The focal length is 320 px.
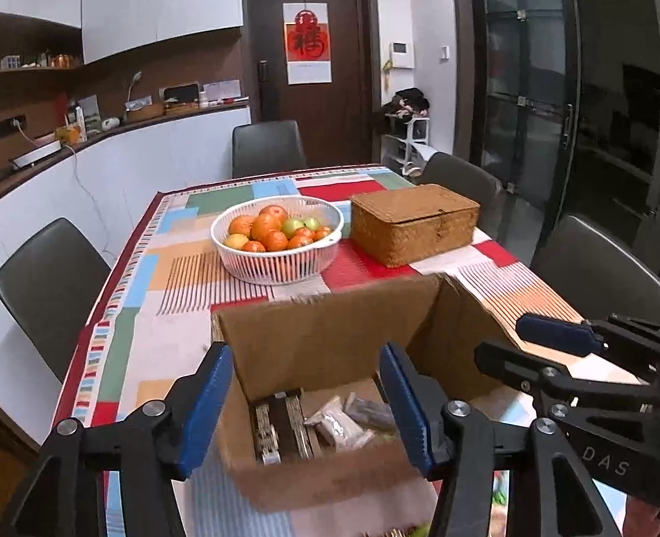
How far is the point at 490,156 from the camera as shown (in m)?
1.68

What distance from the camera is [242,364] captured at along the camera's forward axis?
0.980 ft

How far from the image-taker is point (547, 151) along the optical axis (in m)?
1.23

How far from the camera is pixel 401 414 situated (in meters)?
0.09

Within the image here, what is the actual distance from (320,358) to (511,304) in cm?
36.8

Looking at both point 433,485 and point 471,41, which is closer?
point 433,485

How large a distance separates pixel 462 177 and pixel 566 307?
1.665 ft

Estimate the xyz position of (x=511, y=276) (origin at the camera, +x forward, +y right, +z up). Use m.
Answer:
(0.554, 0.363, -0.015)

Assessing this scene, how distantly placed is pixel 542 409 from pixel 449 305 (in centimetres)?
23.1

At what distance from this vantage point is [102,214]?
132.3 centimetres

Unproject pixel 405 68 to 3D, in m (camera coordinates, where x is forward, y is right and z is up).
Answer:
(2.006, 0.603, 1.513)

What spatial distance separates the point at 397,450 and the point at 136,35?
210.1 cm

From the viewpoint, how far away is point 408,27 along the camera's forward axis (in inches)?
71.75

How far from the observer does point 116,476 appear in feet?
0.77

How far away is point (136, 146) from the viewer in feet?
5.06

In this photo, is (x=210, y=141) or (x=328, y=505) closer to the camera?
(x=328, y=505)

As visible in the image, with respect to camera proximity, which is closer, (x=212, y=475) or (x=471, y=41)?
(x=212, y=475)
